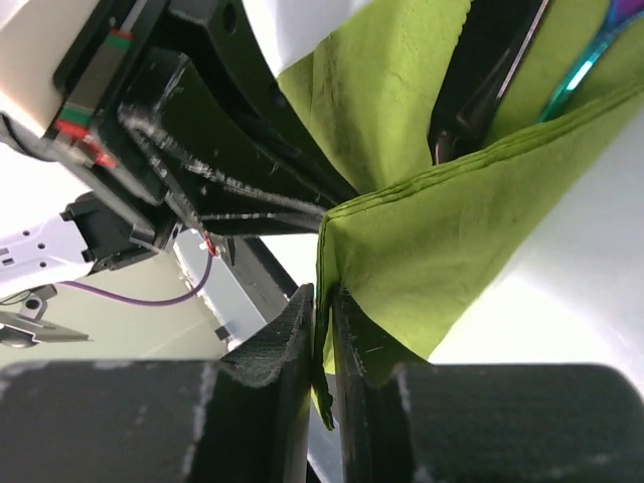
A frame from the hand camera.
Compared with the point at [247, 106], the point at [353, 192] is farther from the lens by 41 mm.
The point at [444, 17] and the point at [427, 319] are 112 mm apart.
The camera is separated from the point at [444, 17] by 117 mm.
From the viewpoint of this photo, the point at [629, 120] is 92 mm away.
